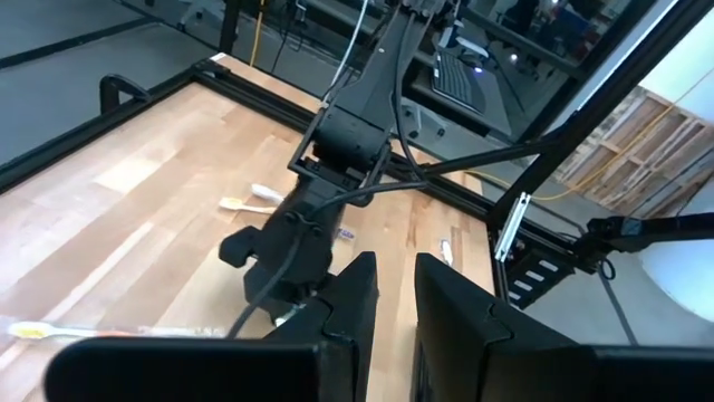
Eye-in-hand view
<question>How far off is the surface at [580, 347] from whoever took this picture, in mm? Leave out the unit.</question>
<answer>38</answer>
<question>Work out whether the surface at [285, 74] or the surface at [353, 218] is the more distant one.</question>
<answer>surface at [285, 74]</answer>
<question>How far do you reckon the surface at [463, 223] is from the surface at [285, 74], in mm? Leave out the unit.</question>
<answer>2391</answer>
